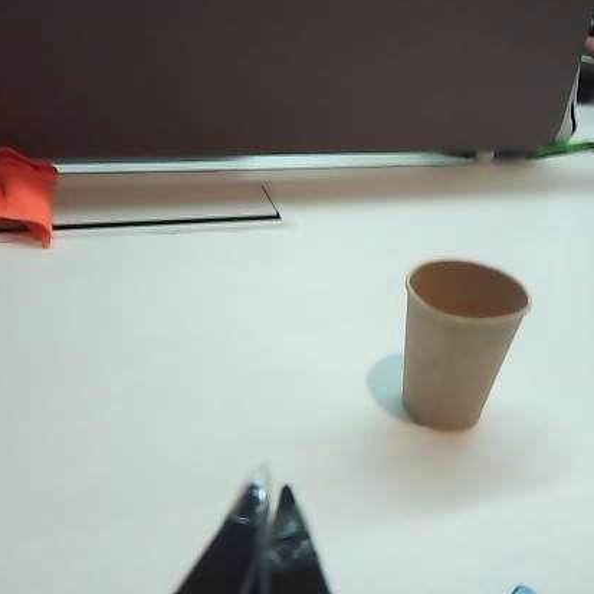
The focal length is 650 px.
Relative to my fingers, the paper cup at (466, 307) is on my right.
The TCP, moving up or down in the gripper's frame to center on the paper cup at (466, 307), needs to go 16 cm down.
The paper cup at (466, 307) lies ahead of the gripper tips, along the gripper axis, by 29 cm.
